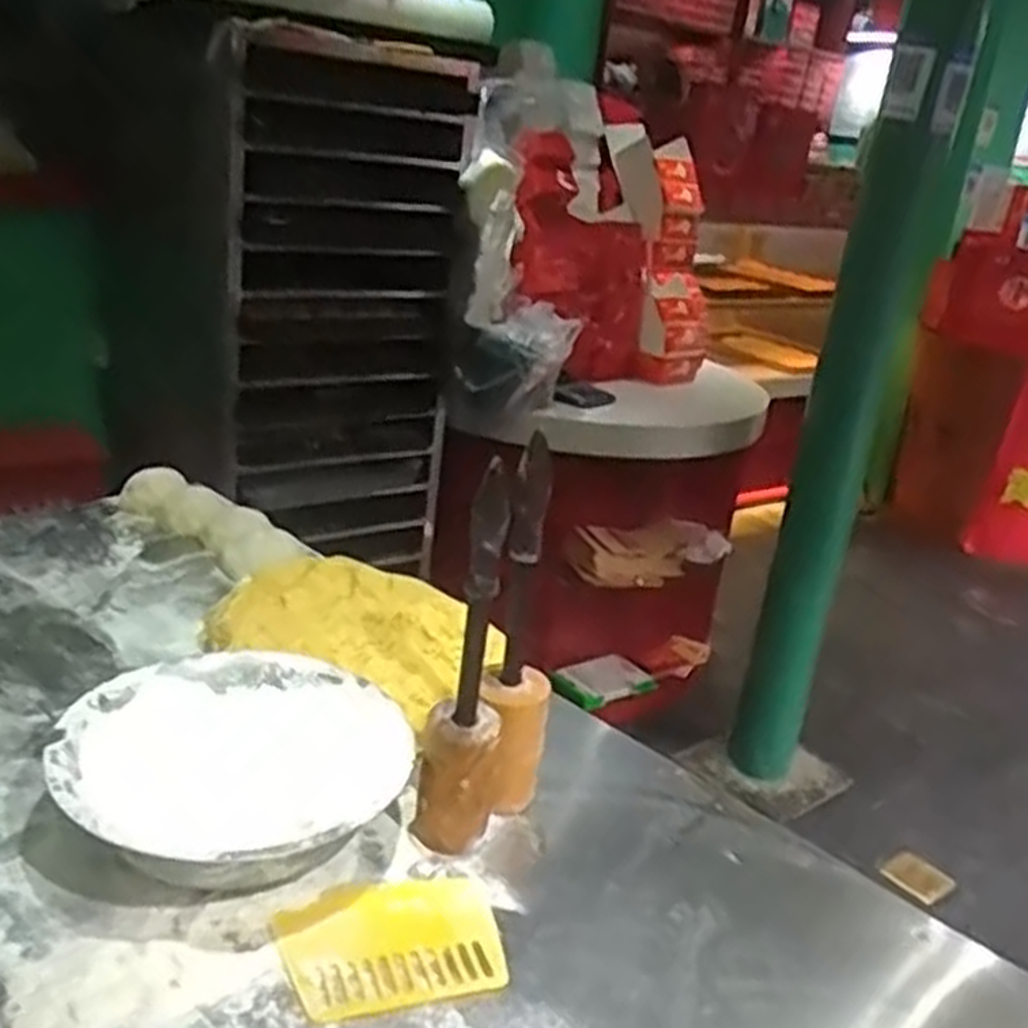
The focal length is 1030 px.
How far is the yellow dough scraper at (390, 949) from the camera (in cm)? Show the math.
Opposite edges: (283, 966), (497, 923)
Actual span ≈ 15.9 cm
Apparent span = √((497 - 283)² + (966 - 923)²) = 218 px
Distance = focal length × actual span / apparent span = 1030 × 15.9 / 218 = 75.1 cm
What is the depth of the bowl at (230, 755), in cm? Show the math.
Opposite edges: (44, 765), (414, 765)
Actual span ≈ 30.7 cm
Apparent span = 414 - 44 = 370 px
Distance = focal length × actual span / apparent span = 1030 × 30.7 / 370 = 85.5 cm
